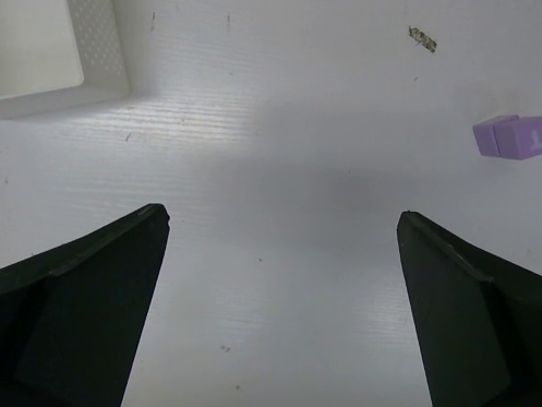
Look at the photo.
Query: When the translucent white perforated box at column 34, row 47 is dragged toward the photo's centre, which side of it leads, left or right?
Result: Right
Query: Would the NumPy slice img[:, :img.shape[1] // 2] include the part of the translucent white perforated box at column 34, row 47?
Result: Yes
